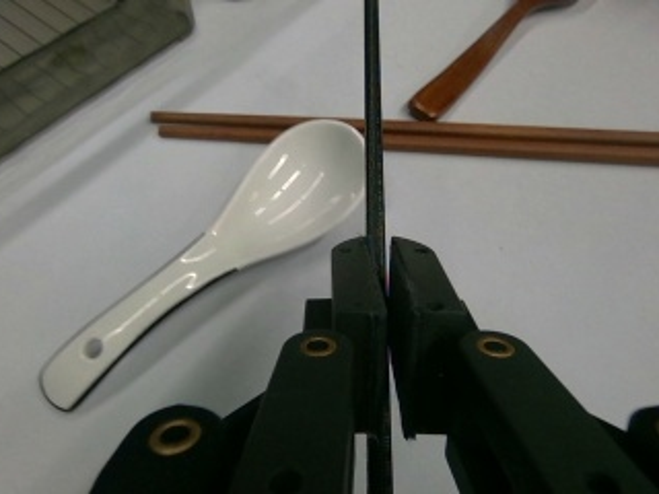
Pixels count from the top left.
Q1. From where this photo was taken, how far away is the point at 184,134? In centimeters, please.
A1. approx. 19.1 cm

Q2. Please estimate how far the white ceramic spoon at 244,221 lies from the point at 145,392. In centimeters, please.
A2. approx. 6.6 cm

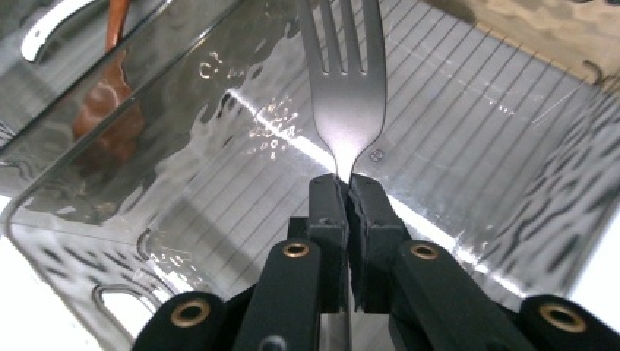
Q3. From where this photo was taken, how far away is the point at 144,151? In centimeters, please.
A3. approx. 14.5 cm

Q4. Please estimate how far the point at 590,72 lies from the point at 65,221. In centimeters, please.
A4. approx. 28.1 cm

